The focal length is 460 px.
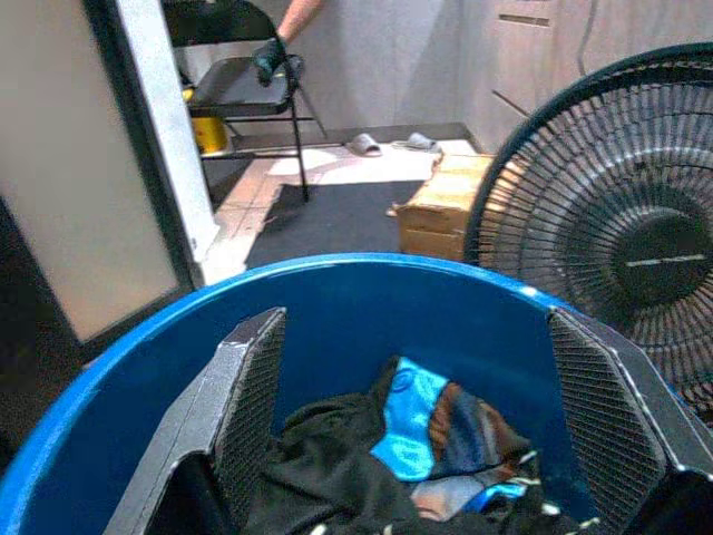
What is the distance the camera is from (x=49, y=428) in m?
0.206

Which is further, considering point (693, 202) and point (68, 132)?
point (68, 132)

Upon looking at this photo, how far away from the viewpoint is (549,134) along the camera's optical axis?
38.4 cm

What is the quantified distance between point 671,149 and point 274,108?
125.8cm

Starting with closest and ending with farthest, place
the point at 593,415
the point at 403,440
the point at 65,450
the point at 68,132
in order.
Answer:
the point at 593,415 → the point at 65,450 → the point at 403,440 → the point at 68,132

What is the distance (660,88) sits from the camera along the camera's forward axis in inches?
14.22

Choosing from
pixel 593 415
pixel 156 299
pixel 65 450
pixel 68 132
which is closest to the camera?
pixel 593 415

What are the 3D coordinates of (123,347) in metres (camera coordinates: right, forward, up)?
(-0.133, 0.254, -0.045)

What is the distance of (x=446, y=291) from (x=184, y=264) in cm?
91.2

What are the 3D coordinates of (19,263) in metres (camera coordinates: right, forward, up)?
(-0.611, 0.814, 0.004)

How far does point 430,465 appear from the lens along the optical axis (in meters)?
0.318

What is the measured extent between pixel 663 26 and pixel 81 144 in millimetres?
1026

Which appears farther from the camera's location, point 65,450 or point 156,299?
point 156,299

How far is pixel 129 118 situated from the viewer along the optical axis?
91.8 centimetres

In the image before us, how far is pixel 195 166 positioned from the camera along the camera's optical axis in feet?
3.809

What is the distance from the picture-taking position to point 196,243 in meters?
1.146

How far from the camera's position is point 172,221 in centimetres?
103.6

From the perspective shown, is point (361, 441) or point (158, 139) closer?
point (361, 441)

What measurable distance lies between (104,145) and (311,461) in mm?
828

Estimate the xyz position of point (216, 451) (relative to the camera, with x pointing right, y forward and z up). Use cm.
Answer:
(-2.2, 7.0, -2.9)

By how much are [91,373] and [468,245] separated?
29.5cm

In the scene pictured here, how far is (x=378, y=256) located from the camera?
328 mm

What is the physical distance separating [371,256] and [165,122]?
0.874 m
